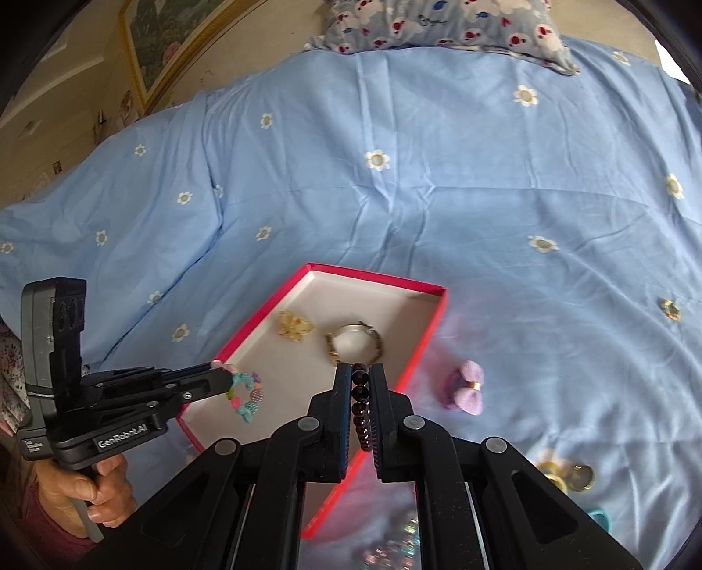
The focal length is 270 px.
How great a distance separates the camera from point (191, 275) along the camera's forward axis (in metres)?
0.624

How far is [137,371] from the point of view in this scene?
16.2cm

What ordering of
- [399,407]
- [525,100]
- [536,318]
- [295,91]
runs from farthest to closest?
[295,91] → [525,100] → [536,318] → [399,407]

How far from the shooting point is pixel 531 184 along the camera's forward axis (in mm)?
354

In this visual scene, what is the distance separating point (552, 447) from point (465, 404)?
0.090 meters

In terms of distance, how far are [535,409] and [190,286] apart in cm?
70.9

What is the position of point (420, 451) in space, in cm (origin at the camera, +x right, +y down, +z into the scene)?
(1.8, 4.4, 6.8)

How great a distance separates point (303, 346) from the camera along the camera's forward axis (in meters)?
0.315

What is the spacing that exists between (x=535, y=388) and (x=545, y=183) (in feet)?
1.136

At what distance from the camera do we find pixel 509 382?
211 mm

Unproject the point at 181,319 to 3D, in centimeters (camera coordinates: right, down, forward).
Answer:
(-36.7, 3.9, 48.1)

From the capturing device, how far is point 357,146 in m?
0.465

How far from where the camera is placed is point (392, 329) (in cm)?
30.2

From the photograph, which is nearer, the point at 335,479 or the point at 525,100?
the point at 335,479

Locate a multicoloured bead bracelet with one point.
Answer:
[243,395]

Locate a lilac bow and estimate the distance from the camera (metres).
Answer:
[467,388], 0.208 metres

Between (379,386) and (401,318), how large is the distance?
213 millimetres

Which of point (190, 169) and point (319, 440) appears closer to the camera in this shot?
point (319, 440)

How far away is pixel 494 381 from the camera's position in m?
0.219
